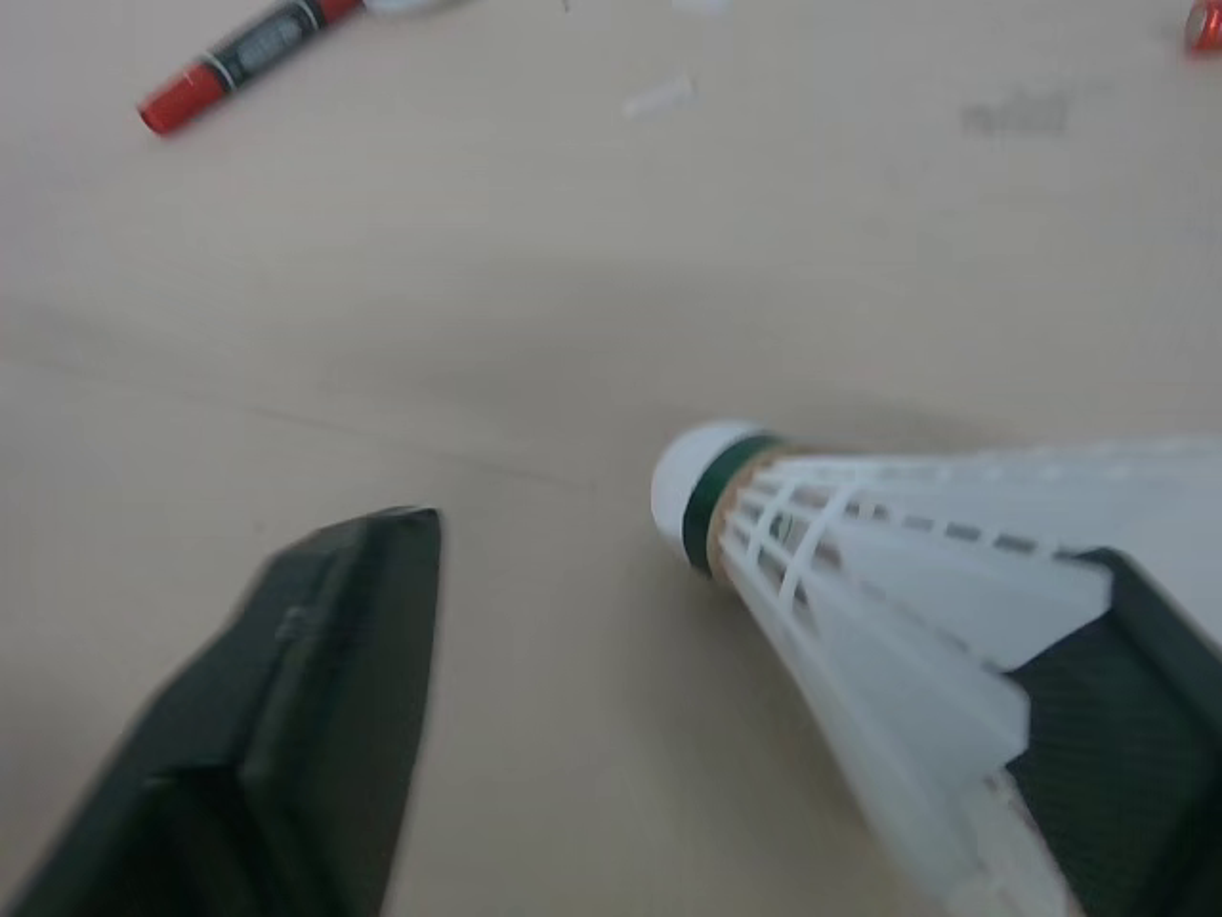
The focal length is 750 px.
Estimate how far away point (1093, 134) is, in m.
0.191
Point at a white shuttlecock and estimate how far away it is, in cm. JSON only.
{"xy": [902, 577], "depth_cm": 8.4}
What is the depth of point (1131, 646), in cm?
6.2
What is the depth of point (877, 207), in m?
0.188
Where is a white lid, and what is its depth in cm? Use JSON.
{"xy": [697, 447], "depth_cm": 12.6}
